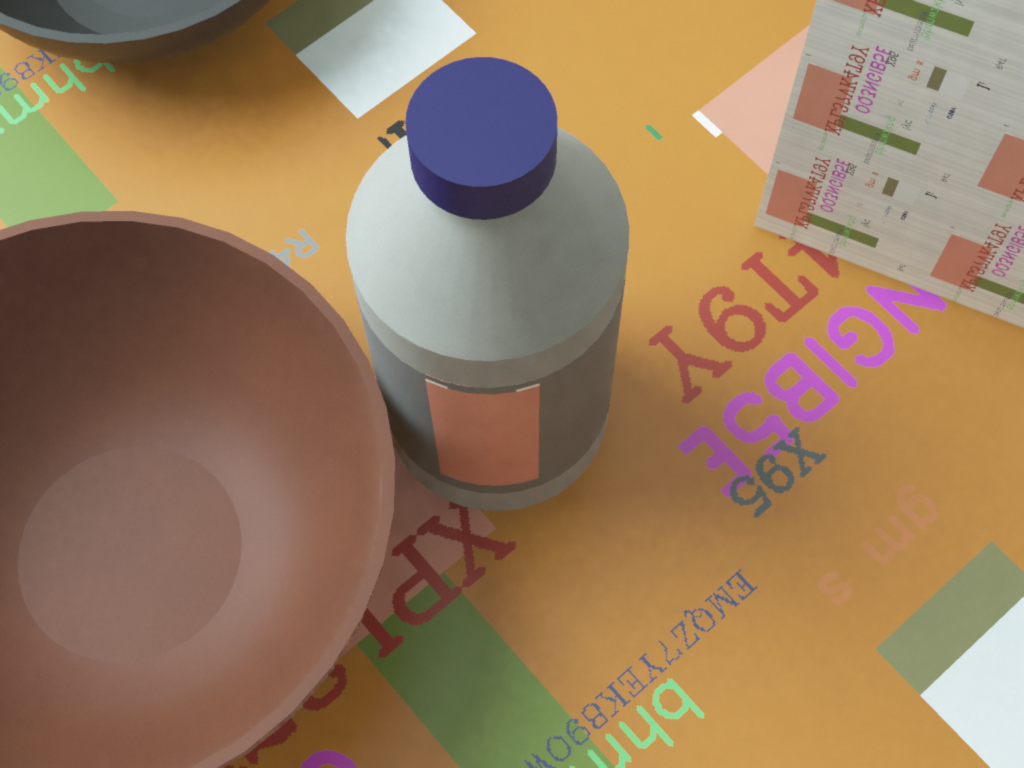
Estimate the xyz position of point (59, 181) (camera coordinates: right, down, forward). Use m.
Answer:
(-0.139, -0.062, 0.463)

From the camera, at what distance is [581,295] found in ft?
1.066

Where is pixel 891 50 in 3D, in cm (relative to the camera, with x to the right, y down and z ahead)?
(9.0, -7.9, 35.8)

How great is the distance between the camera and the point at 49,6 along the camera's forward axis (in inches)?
18.92

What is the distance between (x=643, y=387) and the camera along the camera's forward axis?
43.4 cm

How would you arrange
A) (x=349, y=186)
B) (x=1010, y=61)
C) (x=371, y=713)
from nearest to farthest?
(x=1010, y=61) → (x=371, y=713) → (x=349, y=186)

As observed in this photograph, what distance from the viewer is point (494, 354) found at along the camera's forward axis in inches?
12.78

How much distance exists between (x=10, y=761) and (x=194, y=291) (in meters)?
0.130

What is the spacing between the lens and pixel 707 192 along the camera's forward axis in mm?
459

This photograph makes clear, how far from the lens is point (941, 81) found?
0.360 metres

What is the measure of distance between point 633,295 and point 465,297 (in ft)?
0.449

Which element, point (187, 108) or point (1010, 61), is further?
point (187, 108)

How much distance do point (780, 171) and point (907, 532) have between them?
0.106 metres

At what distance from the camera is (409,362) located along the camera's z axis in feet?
1.115

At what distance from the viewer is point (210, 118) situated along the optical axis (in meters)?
0.472

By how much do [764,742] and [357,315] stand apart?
6.57 inches

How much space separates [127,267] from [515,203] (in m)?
0.151

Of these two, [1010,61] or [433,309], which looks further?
[1010,61]

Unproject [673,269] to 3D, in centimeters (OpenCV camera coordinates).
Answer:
(4.8, -3.4, 44.9)

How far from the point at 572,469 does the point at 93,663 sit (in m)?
0.138

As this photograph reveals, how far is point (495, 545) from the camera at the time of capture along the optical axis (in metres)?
0.416

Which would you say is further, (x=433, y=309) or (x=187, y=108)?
(x=187, y=108)

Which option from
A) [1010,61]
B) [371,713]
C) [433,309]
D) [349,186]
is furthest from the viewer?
[349,186]
